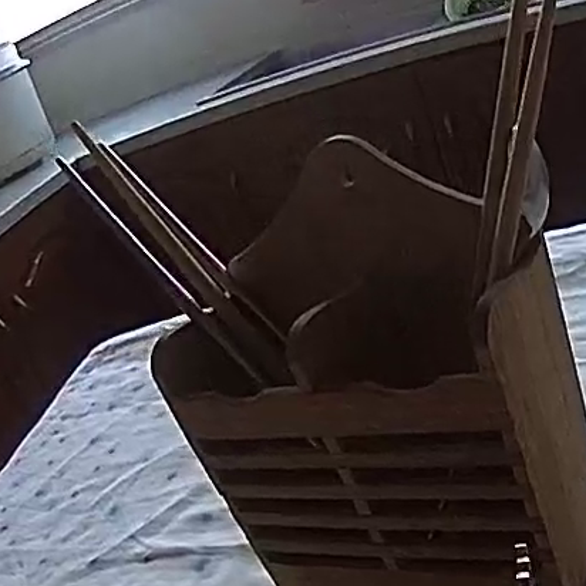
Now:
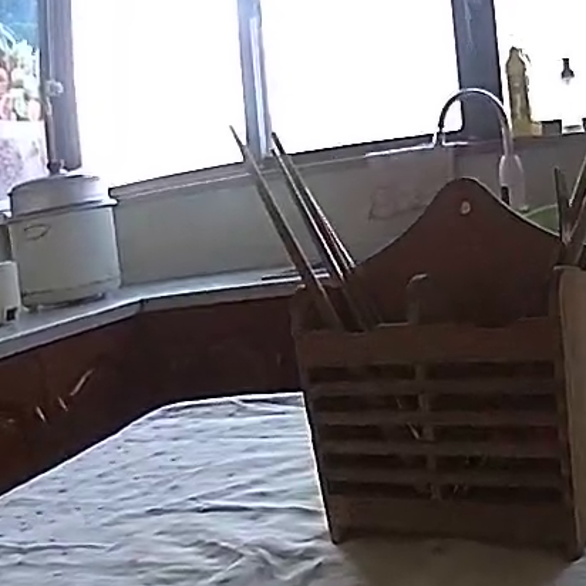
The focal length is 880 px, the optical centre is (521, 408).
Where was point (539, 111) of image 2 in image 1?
out of view
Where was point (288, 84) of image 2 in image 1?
out of view
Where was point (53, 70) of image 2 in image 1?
out of view
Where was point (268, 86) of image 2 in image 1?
out of view
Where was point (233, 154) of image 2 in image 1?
out of view
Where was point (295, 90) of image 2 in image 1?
out of view
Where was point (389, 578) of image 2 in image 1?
out of view
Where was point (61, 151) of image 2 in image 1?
out of view
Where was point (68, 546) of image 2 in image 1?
out of view
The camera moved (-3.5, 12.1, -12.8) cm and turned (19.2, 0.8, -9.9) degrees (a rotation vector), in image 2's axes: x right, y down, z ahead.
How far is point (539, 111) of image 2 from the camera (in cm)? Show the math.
Match in image 1: out of view, so can't triangulate
Depth ≈ 209.6 cm
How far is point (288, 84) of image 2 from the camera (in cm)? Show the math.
Match in image 1: out of view, so can't triangulate
Depth ≈ 234.3 cm
